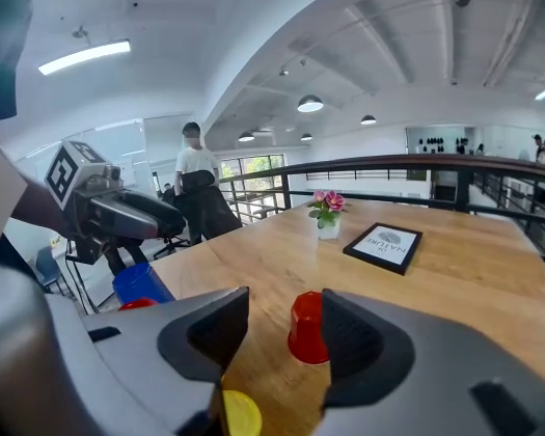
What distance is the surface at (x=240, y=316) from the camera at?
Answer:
82 millimeters
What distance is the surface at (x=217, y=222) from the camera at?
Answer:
1256 millimeters
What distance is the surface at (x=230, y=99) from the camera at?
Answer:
1909 millimeters
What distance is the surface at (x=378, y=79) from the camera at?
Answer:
2869 millimeters
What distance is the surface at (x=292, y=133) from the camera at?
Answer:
5802 millimeters
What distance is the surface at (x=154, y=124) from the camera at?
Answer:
2292 millimeters
